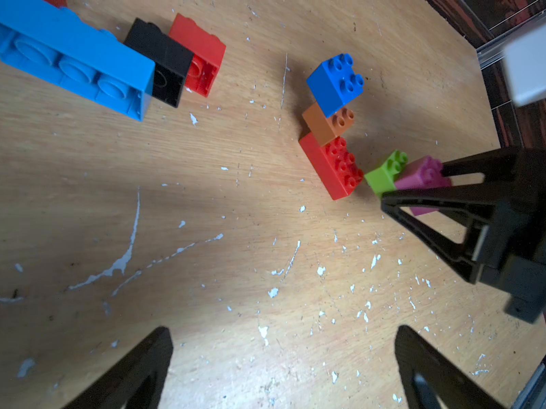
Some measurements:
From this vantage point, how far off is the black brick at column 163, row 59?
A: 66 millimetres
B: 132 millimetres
B
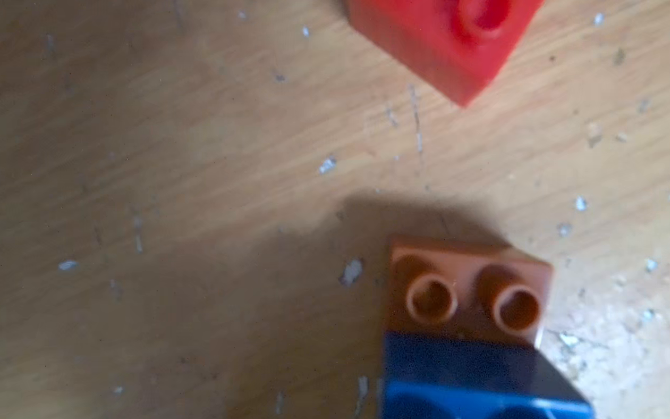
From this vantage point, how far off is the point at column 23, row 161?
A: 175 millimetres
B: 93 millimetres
B
